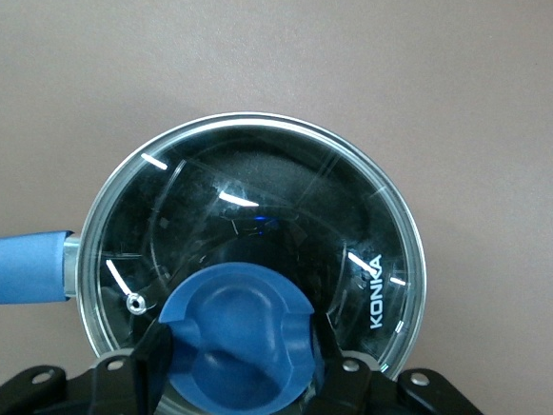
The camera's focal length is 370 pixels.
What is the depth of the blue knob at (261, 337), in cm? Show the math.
Real span ≈ 5.0 cm
Endpoints: (173, 343), (312, 335)
Span in pixels = √((312 − 173)² + (343 − 335)²) = 139 px
Depth = focal length × real span / span in pixels = 370 × 5.0 / 139 = 13.3 cm
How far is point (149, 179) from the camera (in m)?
0.176
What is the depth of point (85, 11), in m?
0.250
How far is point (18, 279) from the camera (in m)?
0.188
